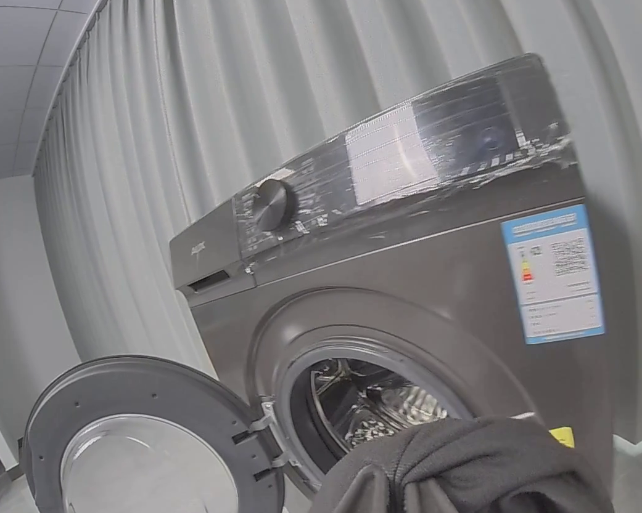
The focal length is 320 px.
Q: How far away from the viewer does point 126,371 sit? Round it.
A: 17 inches
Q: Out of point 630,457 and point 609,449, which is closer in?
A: point 609,449
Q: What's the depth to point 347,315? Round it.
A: 14 inches
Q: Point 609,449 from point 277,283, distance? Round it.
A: 16 inches
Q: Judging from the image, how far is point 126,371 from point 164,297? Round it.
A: 51 inches
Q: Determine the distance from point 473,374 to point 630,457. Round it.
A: 32 inches
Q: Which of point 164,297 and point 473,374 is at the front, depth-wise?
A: point 473,374
